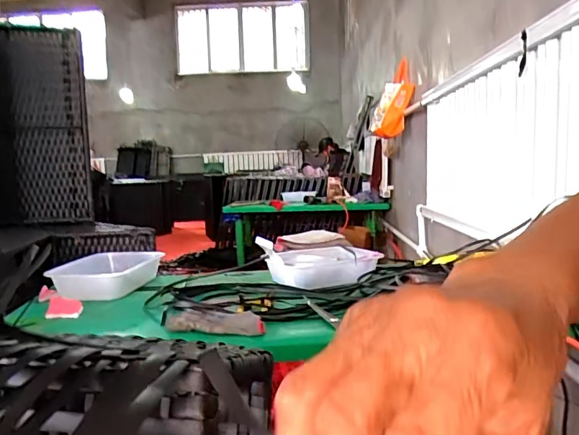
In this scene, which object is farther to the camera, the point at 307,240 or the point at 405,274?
the point at 307,240

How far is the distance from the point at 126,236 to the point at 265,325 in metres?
0.678

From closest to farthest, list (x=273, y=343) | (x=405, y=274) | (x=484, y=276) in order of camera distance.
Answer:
1. (x=484, y=276)
2. (x=273, y=343)
3. (x=405, y=274)

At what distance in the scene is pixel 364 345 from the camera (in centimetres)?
16.1

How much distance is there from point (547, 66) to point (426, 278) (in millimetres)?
550

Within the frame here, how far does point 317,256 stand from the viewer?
1.275m

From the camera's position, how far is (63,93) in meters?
1.492

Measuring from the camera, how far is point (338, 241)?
2846 mm

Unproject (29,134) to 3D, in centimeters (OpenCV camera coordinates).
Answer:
(-83.2, -26.6, 148.9)

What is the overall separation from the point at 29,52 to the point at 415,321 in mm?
1623

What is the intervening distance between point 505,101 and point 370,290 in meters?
0.794

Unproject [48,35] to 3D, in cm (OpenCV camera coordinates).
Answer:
(-74.6, -56.3, 144.2)

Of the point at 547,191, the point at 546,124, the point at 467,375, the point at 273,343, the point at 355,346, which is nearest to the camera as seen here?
the point at 467,375

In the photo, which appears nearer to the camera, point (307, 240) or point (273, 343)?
point (273, 343)

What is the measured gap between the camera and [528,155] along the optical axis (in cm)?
150.1

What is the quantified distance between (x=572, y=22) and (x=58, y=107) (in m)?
1.421

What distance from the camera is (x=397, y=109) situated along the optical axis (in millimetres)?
2447

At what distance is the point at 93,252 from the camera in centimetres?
139.1

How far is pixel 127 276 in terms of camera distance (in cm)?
114.1

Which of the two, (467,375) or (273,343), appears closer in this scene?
(467,375)

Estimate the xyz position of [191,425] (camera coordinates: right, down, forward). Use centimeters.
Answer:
(-4.3, 9.1, 20.3)

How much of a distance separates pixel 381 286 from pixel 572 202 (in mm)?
722

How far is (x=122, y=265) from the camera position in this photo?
136.3 cm
